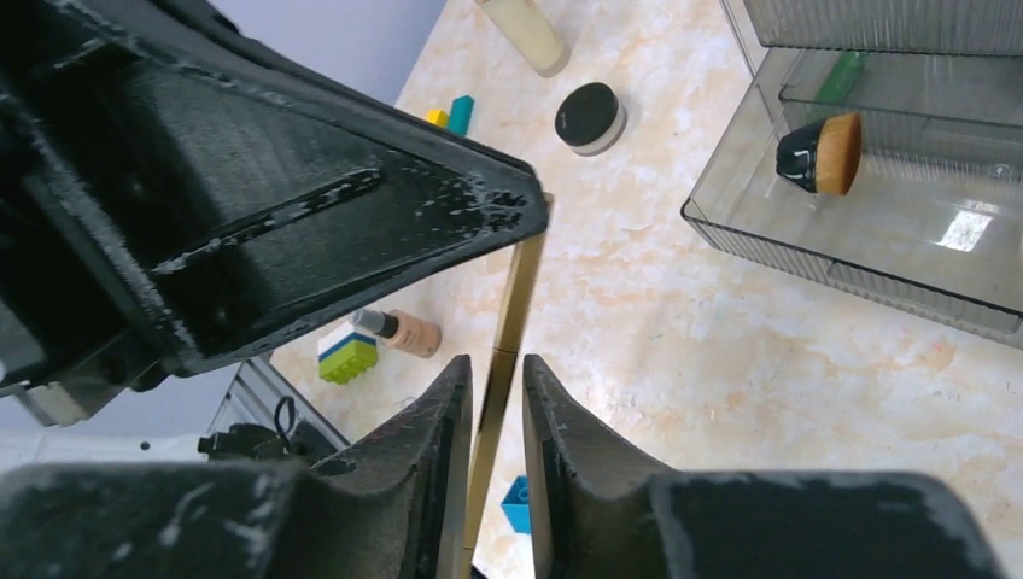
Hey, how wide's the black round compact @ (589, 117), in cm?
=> 6.1 centimetres wide.
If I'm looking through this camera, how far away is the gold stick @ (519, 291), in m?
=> Maybe 0.124 metres.
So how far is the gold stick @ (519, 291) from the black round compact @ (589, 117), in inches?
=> Roughly 15.4 inches in a straight line.
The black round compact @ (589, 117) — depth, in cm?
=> 47.4 centimetres.
